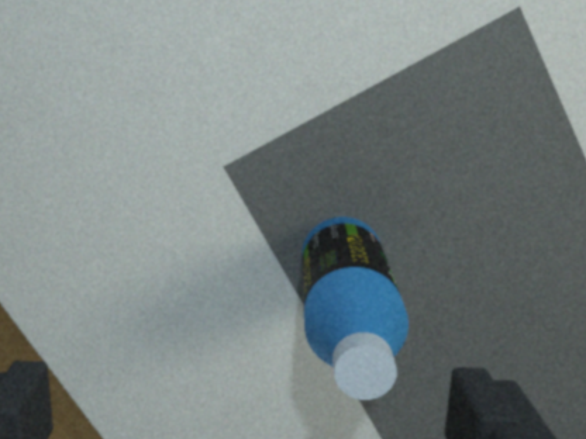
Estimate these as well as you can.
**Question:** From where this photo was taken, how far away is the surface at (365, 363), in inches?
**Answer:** about 12.4 in

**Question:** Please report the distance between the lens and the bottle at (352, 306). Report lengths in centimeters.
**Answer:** about 34.0 cm

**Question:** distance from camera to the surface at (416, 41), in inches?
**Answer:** about 16.7 in

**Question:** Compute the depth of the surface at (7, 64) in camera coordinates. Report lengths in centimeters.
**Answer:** about 42.8 cm

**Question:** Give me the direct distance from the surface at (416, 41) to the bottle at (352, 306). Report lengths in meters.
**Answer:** about 0.189 m

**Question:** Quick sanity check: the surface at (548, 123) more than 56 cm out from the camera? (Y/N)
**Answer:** N

